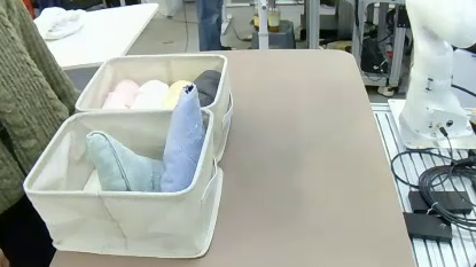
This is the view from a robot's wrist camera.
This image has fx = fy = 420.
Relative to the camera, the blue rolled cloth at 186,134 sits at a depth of 644 mm.
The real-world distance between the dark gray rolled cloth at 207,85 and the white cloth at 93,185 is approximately 307 mm.
